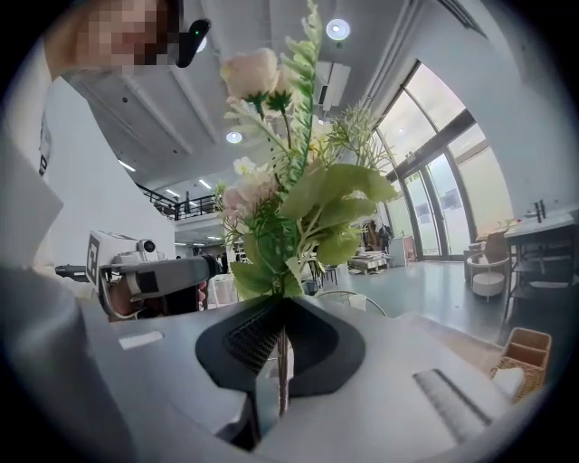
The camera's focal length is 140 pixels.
How far from the camera would you say the surface at (189, 155) is?
=> Approximately 5.16 metres.
Farther one, the surface at (384, 259) or the surface at (179, 229)?
=> The surface at (179, 229) is more distant.
Figure out whether the surface at (184, 224) or the surface at (384, 252) is nearer the camera.
=> The surface at (384, 252) is closer to the camera.
Which one is deeper in the image, the surface at (226, 126) or the surface at (181, 165)?
=> The surface at (181, 165) is more distant.
